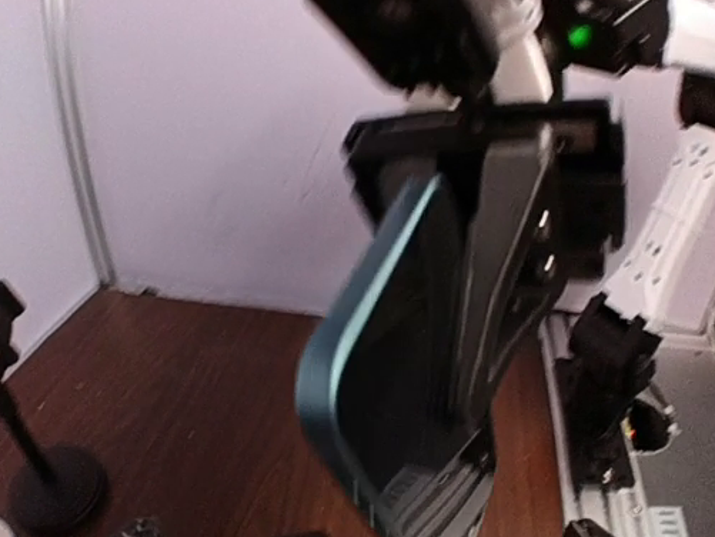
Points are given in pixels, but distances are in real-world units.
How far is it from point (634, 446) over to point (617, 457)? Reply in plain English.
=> That's roughly 0.040 metres.
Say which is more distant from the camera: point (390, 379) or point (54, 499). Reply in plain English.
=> I think point (54, 499).
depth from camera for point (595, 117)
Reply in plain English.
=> Roughly 0.136 metres.
